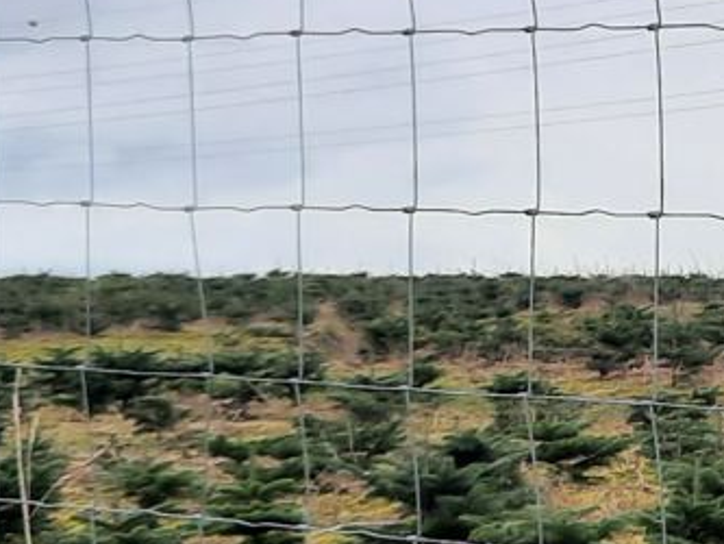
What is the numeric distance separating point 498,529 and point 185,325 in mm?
12477

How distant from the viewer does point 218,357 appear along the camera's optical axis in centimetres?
522

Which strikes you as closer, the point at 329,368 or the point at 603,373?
the point at 329,368

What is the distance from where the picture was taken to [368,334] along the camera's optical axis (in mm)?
13763

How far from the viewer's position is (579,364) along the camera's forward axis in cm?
1390

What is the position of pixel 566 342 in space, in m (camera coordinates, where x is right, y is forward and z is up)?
(1.27, 13.47, -0.45)

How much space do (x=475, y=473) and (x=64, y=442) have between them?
3.63m

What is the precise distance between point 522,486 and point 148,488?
1.18 meters

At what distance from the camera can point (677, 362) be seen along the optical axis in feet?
40.7

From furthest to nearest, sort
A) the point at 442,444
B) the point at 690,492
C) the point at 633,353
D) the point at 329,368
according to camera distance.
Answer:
the point at 633,353 > the point at 329,368 > the point at 442,444 > the point at 690,492

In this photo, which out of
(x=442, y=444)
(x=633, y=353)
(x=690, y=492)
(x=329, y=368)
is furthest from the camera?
(x=633, y=353)

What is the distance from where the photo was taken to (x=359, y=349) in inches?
543

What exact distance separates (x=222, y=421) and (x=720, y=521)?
529 centimetres

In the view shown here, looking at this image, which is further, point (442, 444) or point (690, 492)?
point (442, 444)

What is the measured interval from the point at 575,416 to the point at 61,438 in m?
3.15

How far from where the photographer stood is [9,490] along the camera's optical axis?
6964mm

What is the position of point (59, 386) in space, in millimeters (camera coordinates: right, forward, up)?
(-1232, 9964, -497)

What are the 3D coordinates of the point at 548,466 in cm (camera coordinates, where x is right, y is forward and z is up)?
(67, 776, -70)

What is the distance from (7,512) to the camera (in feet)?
22.2

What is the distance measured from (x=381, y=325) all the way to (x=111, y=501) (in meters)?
6.72

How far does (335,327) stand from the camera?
14.1m

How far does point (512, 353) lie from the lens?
14.3 meters
